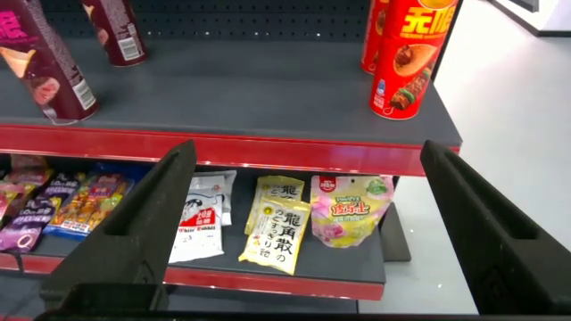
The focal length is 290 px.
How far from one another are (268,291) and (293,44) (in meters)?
0.56

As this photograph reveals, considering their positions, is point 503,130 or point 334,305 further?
point 503,130

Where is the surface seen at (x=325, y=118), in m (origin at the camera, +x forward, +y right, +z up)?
(0.391, 0.056, 0.057)

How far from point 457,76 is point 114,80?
2409 millimetres

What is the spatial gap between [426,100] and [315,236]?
463 mm

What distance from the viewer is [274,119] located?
39.1 centimetres

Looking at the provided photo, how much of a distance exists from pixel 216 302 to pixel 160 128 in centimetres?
86.3

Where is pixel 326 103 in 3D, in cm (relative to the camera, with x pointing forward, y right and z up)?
(41.8, 6.2, 8.1)

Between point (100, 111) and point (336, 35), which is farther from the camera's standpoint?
point (336, 35)

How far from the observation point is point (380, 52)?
1.163 feet

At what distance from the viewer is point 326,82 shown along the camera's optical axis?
1.517ft

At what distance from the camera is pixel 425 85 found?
36.3 centimetres

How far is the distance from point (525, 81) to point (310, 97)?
2520 mm

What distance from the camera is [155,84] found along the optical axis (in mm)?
470

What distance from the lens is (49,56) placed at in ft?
1.10

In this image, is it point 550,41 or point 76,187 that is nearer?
point 76,187

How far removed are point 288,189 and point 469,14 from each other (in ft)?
10.23

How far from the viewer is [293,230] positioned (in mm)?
751

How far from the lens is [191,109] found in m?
0.41

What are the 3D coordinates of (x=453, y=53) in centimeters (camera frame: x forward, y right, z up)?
(239.8, 141.0, 88.3)

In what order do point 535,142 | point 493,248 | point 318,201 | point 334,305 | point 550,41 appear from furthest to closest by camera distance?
1. point 550,41
2. point 535,142
3. point 334,305
4. point 318,201
5. point 493,248

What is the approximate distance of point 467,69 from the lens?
2.25m

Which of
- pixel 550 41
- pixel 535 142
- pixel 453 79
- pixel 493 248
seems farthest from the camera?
pixel 550 41
